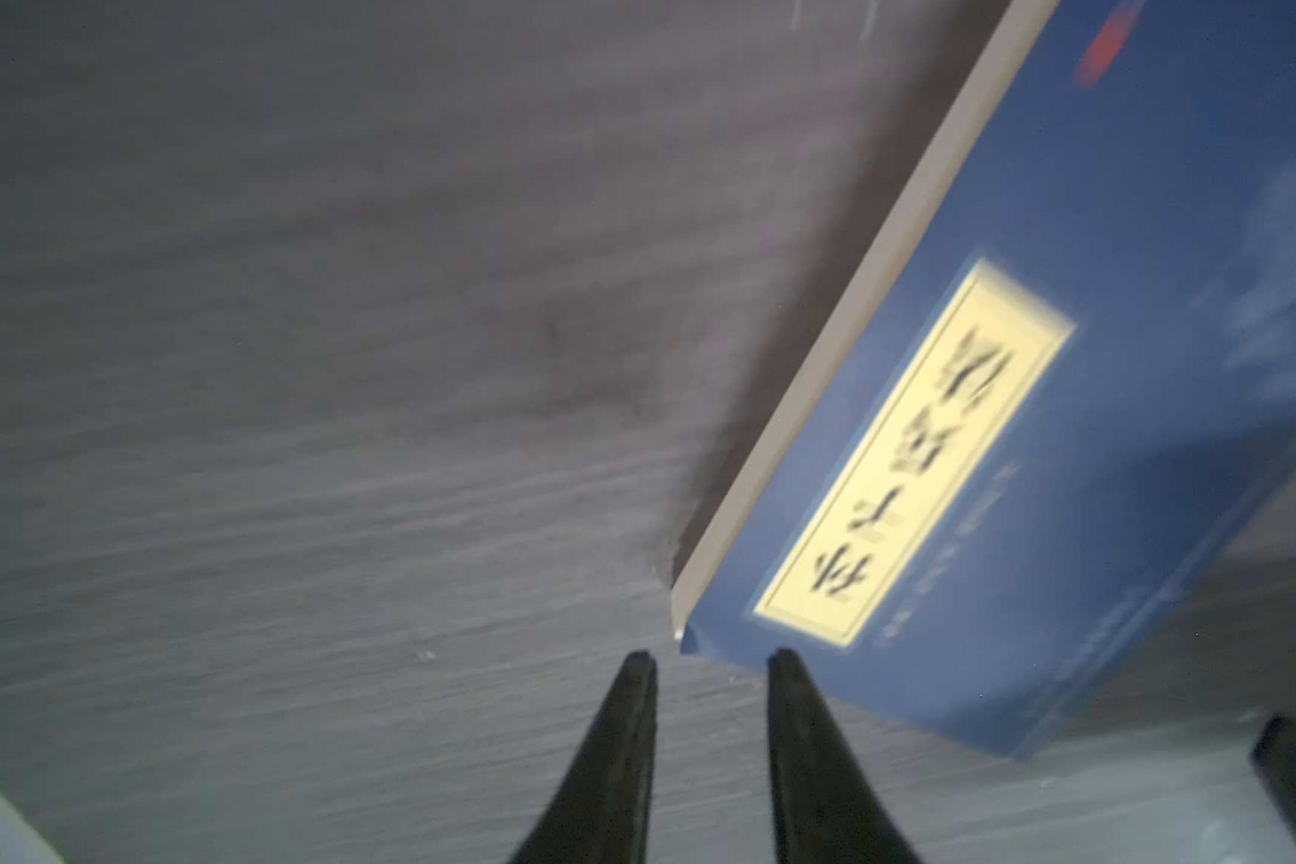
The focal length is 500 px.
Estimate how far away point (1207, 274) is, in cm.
10.6
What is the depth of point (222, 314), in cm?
11.2
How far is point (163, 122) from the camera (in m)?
0.10
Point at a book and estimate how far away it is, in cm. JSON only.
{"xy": [1116, 320], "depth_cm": 10.8}
